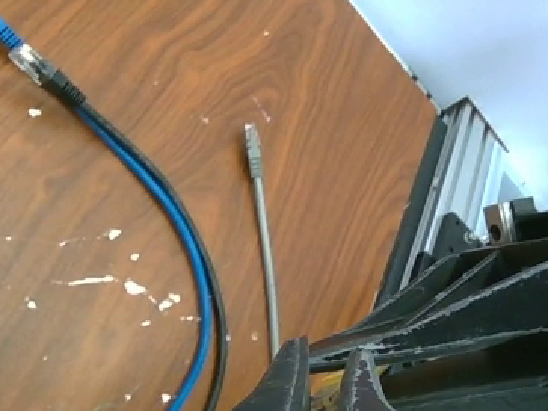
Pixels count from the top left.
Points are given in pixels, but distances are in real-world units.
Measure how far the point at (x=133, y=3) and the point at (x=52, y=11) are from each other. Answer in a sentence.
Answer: The actual distance between the point at (x=133, y=3) and the point at (x=52, y=11) is close to 6 cm.
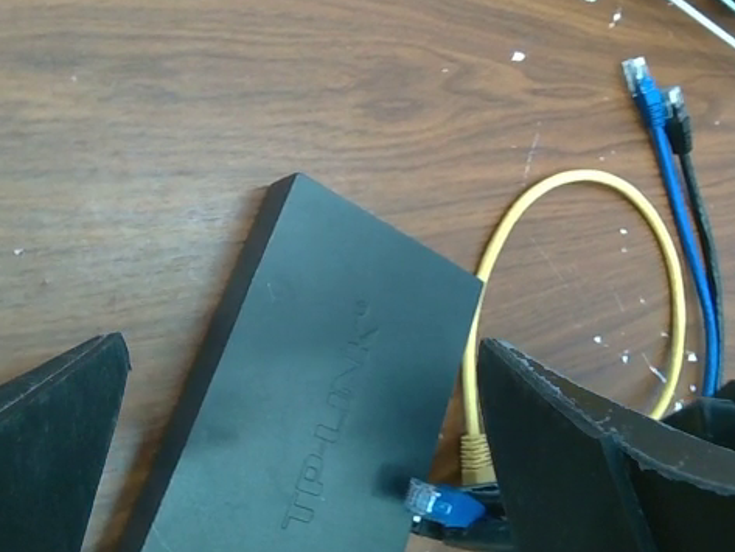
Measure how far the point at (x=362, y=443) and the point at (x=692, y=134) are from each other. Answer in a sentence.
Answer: The actual distance between the point at (x=362, y=443) and the point at (x=692, y=134) is close to 32 cm.
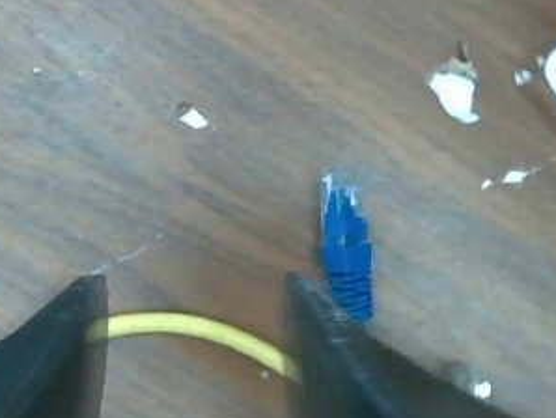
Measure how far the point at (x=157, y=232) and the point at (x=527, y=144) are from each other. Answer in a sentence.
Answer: The actual distance between the point at (x=157, y=232) and the point at (x=527, y=144) is close to 11 cm.
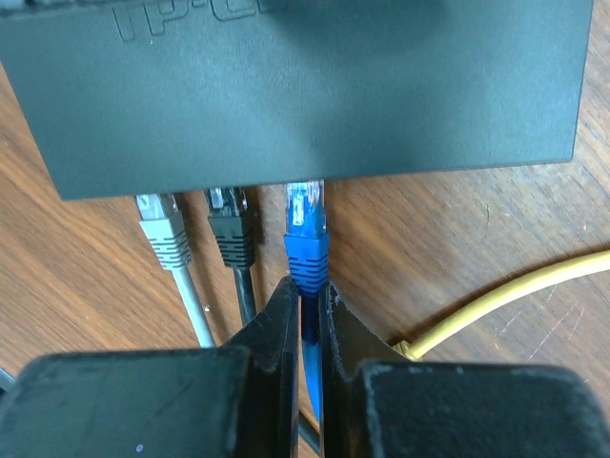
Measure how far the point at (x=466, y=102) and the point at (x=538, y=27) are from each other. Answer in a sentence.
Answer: The actual distance between the point at (x=466, y=102) and the point at (x=538, y=27) is close to 2 cm.
